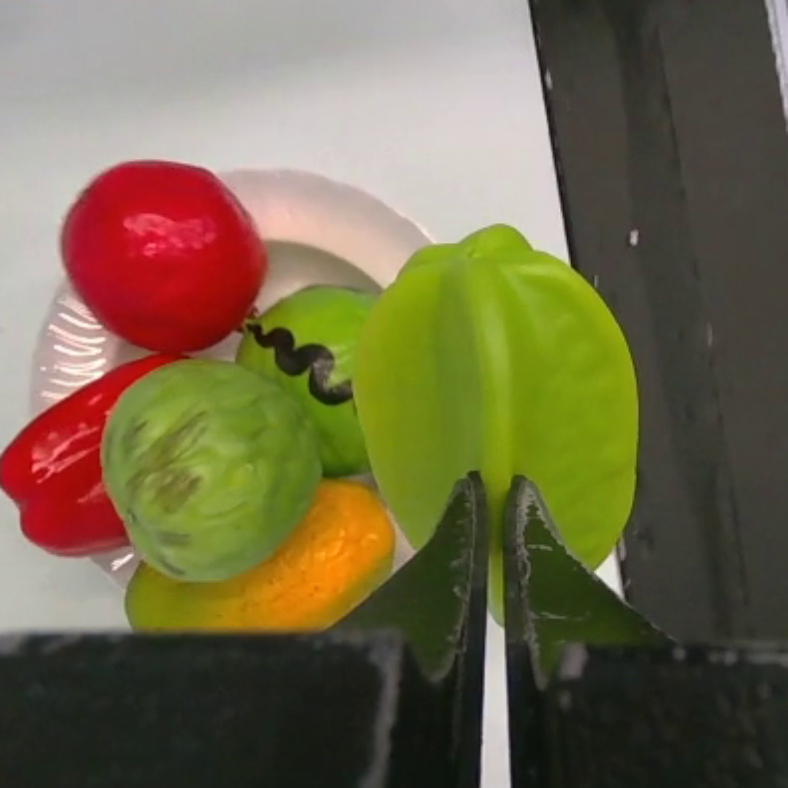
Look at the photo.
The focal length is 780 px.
Setting something down next to the bumpy green fruit at x=210, y=451 but not between the orange fruit at x=338, y=553 and the bumpy green fruit at x=210, y=451, which side of the bumpy green fruit at x=210, y=451 should it go, left or right? -> left
For a vector drawn from the orange fruit at x=338, y=553 to the bumpy green fruit at x=210, y=451 in image coordinates, does its horizontal component point right or left? -> left
After a vertical flip of this frame, where would the red pepper at x=50, y=467 appear: left or right? -> left
